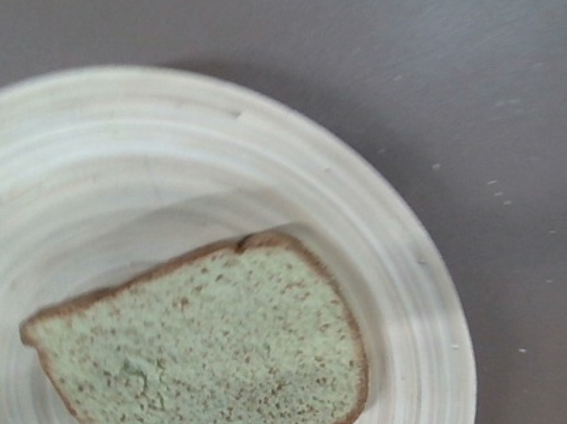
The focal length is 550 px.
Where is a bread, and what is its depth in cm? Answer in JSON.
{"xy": [207, 369], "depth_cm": 25.6}
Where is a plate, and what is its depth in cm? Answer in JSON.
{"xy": [68, 181], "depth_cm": 24.1}
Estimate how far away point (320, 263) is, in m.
0.249
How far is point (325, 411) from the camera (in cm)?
26.3
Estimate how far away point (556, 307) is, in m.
0.278
